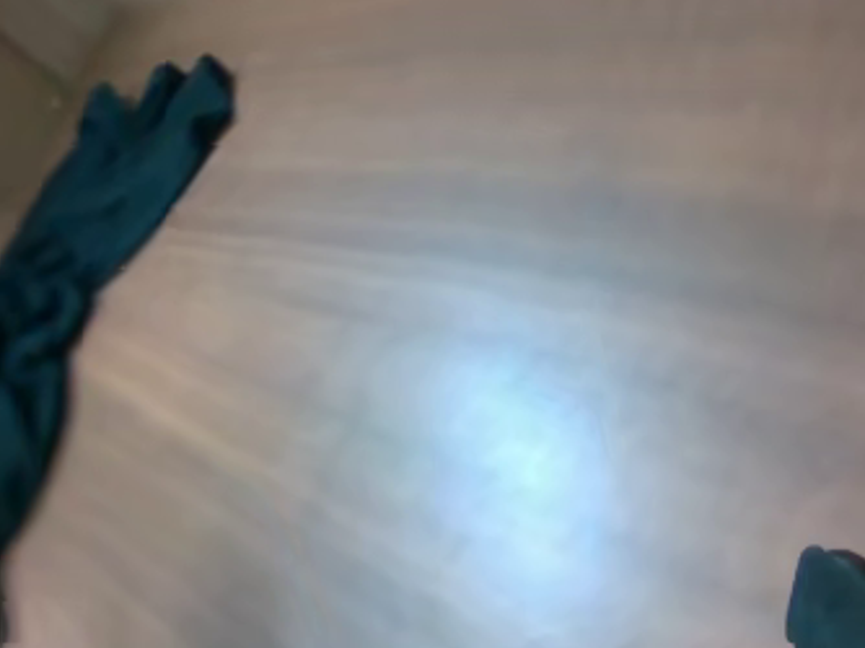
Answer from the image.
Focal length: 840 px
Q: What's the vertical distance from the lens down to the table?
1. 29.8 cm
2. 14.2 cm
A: 1. 29.8 cm
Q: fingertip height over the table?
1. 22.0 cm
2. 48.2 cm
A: 1. 22.0 cm
